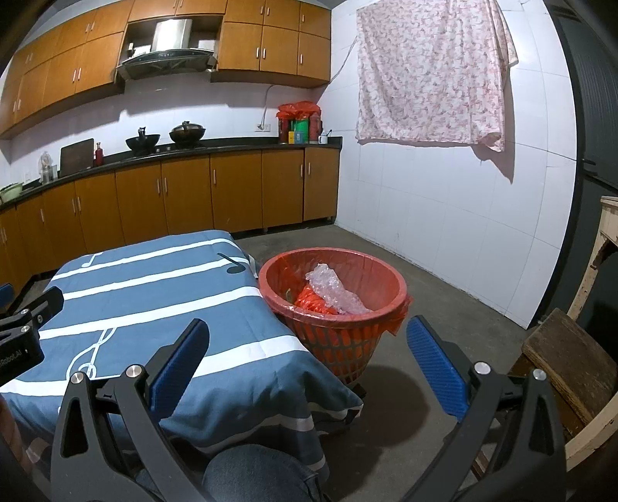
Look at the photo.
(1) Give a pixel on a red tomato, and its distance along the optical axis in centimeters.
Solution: no red tomato in view
(2) What's the z-distance of the floral cloth from the camera? In centimeters, please.
Solution: 108
(3) depth of pixel (391, 410)
In centimeters, please.
Solution: 61
